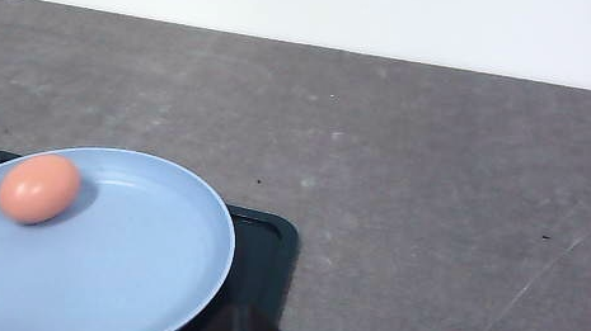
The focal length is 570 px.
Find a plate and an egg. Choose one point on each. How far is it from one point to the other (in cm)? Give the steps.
Plate: pixel (81, 288), depth ≈ 36.1 cm
Egg: pixel (42, 185), depth ≈ 38.5 cm
Offset across the image ≈ 7.2 cm
Depth offset = 38.5 - 36.1 = 2.4 cm
Total distance = √(offset across the image² + depth offset²) = √(7.2² + 2.4²) = 7.6 cm
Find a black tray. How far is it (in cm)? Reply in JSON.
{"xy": [257, 282], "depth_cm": 38.2}
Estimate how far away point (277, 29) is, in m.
0.70
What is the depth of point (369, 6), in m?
0.66
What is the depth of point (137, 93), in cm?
57.7
